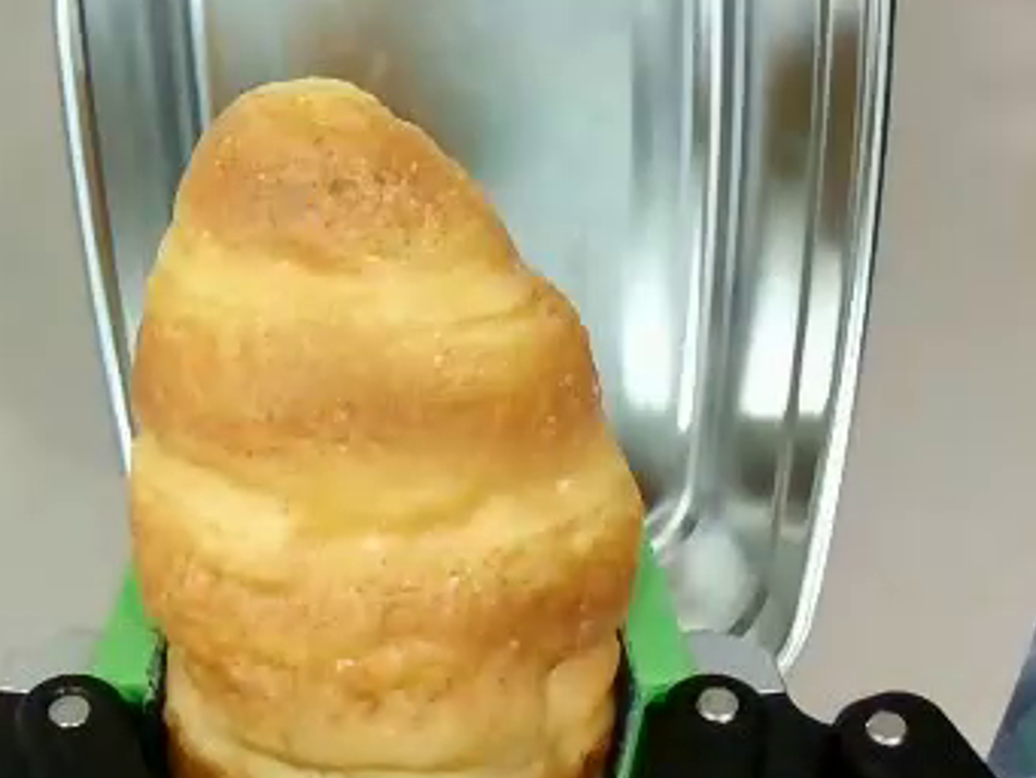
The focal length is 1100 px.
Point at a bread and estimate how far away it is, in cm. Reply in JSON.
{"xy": [390, 509], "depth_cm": 9.6}
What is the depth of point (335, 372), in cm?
9.5
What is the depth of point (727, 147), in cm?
21.2
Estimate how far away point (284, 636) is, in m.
0.095
